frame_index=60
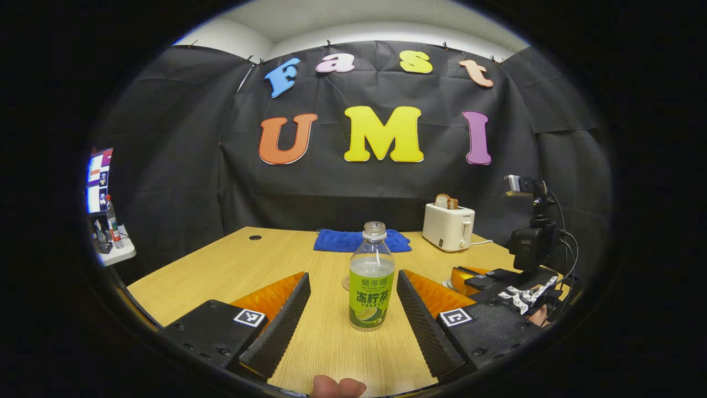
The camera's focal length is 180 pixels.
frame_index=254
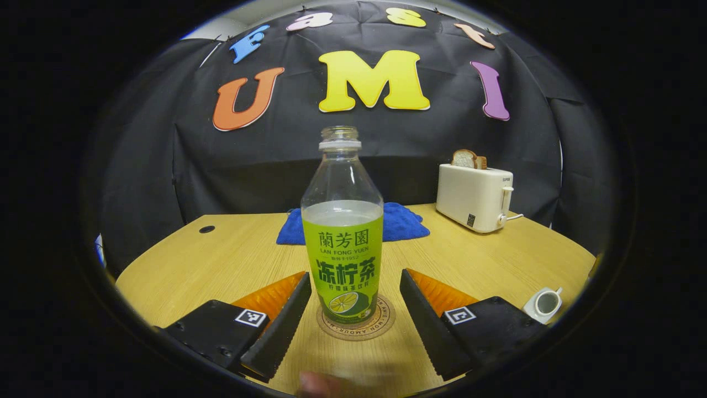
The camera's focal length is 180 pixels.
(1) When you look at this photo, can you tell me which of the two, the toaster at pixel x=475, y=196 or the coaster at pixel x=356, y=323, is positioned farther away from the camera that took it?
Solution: the toaster
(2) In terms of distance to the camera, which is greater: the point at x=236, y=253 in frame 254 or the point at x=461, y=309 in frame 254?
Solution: the point at x=236, y=253 in frame 254
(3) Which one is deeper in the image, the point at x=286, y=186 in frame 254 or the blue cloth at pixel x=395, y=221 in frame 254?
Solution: the point at x=286, y=186 in frame 254
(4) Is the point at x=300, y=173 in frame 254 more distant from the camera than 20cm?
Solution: yes
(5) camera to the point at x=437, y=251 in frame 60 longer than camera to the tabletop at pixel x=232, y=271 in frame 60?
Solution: yes
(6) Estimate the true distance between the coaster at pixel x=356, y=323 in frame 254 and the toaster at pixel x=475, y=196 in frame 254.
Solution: 34.3cm
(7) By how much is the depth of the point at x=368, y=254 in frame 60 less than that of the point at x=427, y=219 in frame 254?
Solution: 22.7cm
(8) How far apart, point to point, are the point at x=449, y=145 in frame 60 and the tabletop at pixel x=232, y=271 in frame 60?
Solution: 93.6cm
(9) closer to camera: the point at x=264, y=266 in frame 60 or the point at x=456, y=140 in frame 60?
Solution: the point at x=264, y=266 in frame 60
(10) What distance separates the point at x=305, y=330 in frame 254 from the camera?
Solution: 13.1cm
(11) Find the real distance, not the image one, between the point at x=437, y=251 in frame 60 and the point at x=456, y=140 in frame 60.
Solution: 55.2cm
